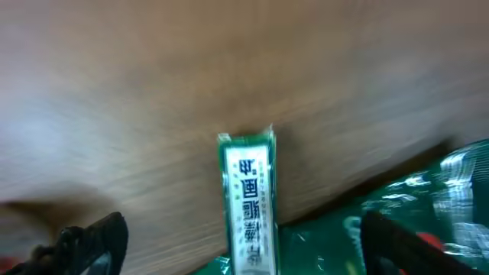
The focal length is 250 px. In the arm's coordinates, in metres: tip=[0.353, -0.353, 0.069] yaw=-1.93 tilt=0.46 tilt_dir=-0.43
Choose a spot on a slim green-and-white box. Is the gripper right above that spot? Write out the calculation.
Slim green-and-white box: at (246, 190)
Going straight down, the gripper lands at: (240, 200)
Error right in the image ~ 0.003 m
Error up in the image ~ 0.006 m
Image right, in the arm's axes = (cos(yaw), sin(yaw)) = (cos(-1.93), sin(-1.93)) = (-0.352, -0.936)
Image up, in the arm's axes = (-sin(yaw), cos(yaw)) = (0.936, -0.352)
Move = error right * image right + error up * image up = 0.003 * (-0.352, -0.936) + 0.006 * (0.936, -0.352) = (0.005, -0.005) m
Goal = tip + move = (0.353, -0.353) + (0.005, -0.005) = (0.358, -0.358) m
Length of the move = sqrt(0.005**2 + (-0.005)**2) = 0.007 m
Lined up (within 0.02 m)? 0.007 < 0.02, so yes
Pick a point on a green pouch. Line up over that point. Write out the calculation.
Green pouch: at (428, 206)
Going straight down, the gripper lands at: (240, 200)
Error right in the image ~ 0.129 m
Error up in the image ~ -0.011 m
Image right, in the arm's axes = (cos(yaw), sin(yaw)) = (cos(-1.93), sin(-1.93)) = (-0.352, -0.936)
Image up, in the arm's axes = (-sin(yaw), cos(yaw)) = (0.936, -0.352)
Move = error right * image right + error up * image up = 0.129 * (-0.352, -0.936) + (-0.011) * (0.936, -0.352) = (-0.056, -0.117) m
Goal = tip + move = (0.353, -0.353) + (-0.056, -0.117) = (0.297, -0.470) m
Length of the move = sqrt((-0.056)**2 + (-0.117)**2) = 0.130 m
Lined up before the move (within 0.02 m)? 0.130 >= 0.02, so no
